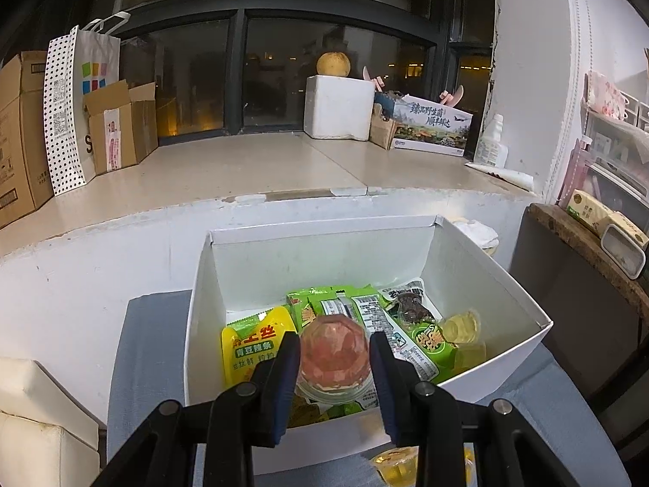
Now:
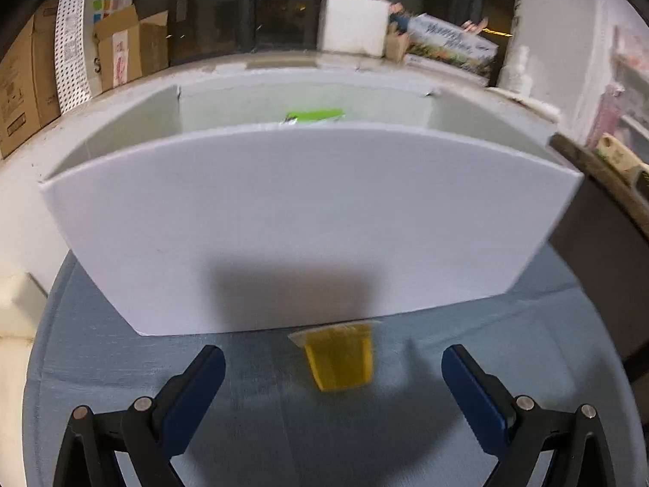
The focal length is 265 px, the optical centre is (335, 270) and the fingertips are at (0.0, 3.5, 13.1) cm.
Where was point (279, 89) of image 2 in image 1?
[307, 240]
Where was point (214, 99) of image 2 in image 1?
[247, 250]
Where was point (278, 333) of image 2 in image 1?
[352, 458]
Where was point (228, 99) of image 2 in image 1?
[261, 251]
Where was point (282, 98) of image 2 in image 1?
[311, 250]
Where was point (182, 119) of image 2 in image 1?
[216, 267]
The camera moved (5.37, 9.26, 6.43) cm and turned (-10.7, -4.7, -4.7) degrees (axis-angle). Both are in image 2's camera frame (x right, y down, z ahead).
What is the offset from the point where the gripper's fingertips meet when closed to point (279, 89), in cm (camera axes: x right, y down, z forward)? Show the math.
In image 1: (307, 240)
Lens distortion: too large to triangulate
Depth by eye ~ 21.2 cm
Right of the camera ~ -5.5 cm
Down from the camera ~ -17.9 cm
Offset = (right, down, depth) - fingertips = (-5.5, -17.9, 21.2) - (0.0, 3.5, 13.1) = (-5.5, -21.4, 8.1) cm
Would the fingertips close on that exact spot? no
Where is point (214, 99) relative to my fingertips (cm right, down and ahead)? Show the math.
In image 1: (247, 250)
Lens distortion: too large to triangulate
Depth by eye ~ 20.4 cm
Right of the camera ~ -12.1 cm
Down from the camera ~ -17.1 cm
Offset = (right, down, depth) - fingertips = (-12.1, -17.1, 20.4) - (0.0, 3.5, 13.1) = (-12.1, -20.6, 7.3) cm
Would the fingertips close on that exact spot? no
